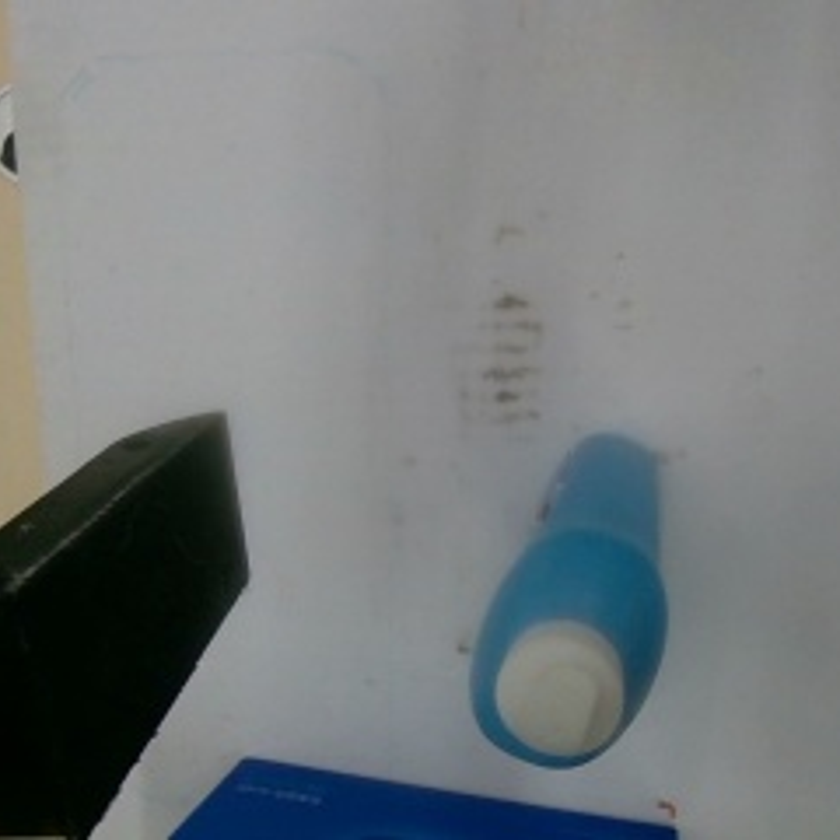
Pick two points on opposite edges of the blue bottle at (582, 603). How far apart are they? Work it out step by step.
True size ≈ 4.7 cm
Edge pixels: (513, 568), (663, 644)
Size in pixels = √((663 − 513)² + (644 − 568)²) = 168 px
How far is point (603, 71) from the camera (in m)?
0.342
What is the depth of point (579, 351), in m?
0.364
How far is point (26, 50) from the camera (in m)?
0.387
